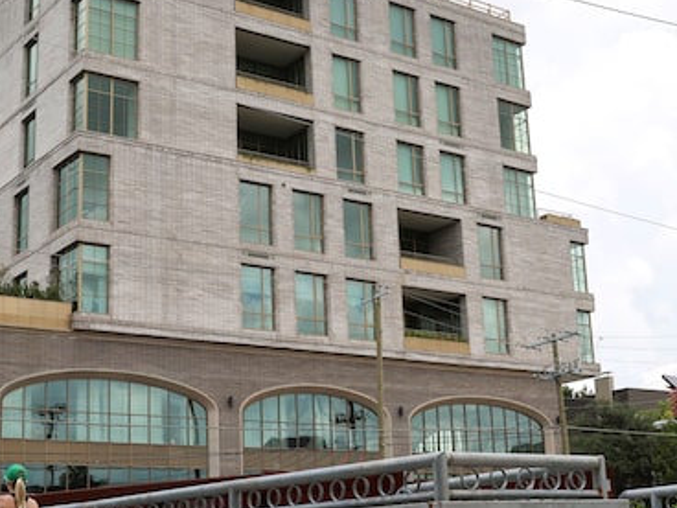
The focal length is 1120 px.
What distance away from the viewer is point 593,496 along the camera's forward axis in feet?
27.5

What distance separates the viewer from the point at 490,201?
5569 centimetres

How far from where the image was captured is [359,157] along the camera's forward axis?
5141 cm

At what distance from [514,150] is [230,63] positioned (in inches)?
661

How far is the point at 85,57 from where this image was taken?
43634mm

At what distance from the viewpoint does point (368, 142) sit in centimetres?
5164

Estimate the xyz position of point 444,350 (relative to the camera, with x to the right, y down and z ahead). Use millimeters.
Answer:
(4762, 4383, 51420)

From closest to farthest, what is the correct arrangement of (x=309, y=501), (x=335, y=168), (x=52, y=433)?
(x=309, y=501) → (x=52, y=433) → (x=335, y=168)

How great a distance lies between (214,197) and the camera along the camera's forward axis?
45664 mm

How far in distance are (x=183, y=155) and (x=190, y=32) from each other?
560cm

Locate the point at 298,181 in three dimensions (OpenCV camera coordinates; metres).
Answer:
(-1.73, -3.14, 48.60)

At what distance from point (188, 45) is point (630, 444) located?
34.6m

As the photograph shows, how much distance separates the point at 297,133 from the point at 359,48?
4.98 metres

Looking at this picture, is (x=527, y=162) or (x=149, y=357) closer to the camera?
(x=149, y=357)

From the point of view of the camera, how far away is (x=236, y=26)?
1920 inches

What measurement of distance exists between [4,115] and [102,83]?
753 cm

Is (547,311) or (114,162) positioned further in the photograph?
(547,311)

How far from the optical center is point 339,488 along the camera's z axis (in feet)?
26.6

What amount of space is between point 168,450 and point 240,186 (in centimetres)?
1145

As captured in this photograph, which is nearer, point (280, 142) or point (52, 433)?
point (52, 433)

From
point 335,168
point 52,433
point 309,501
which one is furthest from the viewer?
point 335,168

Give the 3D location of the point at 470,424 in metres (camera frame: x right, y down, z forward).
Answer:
(5.96, 7.76, 51.68)

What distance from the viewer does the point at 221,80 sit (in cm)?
4756
